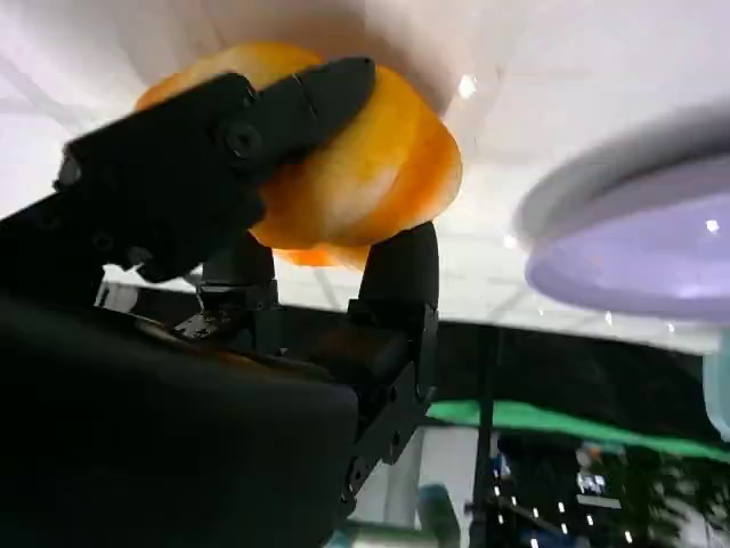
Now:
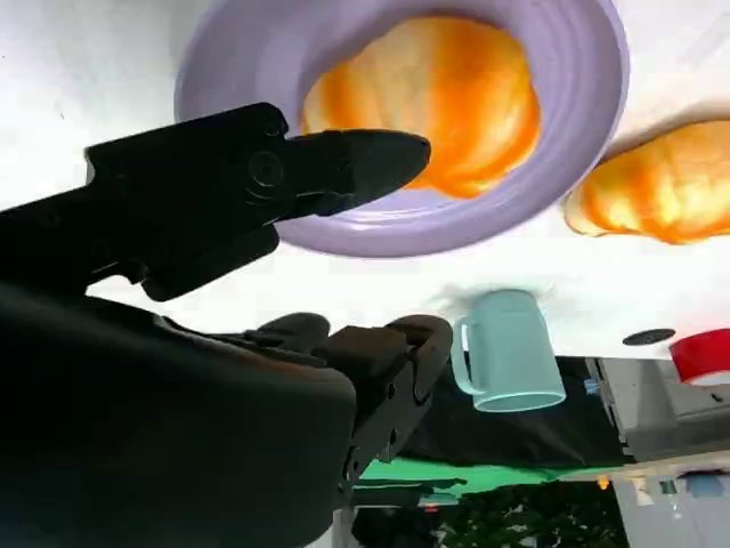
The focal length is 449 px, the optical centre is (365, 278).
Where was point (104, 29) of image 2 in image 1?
[483, 178]
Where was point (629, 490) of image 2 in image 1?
out of view
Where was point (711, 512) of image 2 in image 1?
out of view
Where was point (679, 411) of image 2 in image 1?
out of view
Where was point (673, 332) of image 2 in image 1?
out of view
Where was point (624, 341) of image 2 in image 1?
out of view
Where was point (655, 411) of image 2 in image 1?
out of view
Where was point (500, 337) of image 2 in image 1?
out of view
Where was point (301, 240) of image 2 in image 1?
[589, 303]
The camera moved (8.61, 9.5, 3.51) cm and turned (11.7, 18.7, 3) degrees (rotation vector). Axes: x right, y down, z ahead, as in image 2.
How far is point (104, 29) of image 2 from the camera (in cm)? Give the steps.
Match in image 1: (483, 178)
Lens distortion: small
Corrected for the turn = (483, 178) rotated by (-11.7, -18.7, -3) degrees = (330, 272)
Parallax in y = 272 - 29 = 243 px
Pixels from centre = 272 - 278 = -6 px
Depth = (focal length · move down - pixels from centre · move ahead) / parallax = (449 · 9.5 - (-6) · 3.51) / 243 = (4265.5 - (-21.06)) / 243 = 4286.56 / 243 = 17.6 cm
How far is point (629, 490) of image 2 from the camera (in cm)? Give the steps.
Match in image 1: out of view, so can't triangulate
Depth by eye ≈ 204.0 cm
